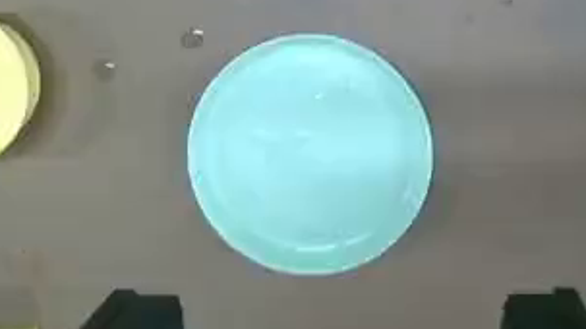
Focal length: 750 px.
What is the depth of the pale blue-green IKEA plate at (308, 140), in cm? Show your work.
Physical size ~ 18.4 cm
Edge pixels: (188, 154), (432, 154)
Apparent size = 432 - 188 = 244 px
Distance from the camera = focal length * physical size / apparent size = 750 * 18.4 / 244 = 56.6 cm
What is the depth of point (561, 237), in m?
0.588
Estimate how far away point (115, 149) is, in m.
0.583
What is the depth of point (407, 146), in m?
0.574
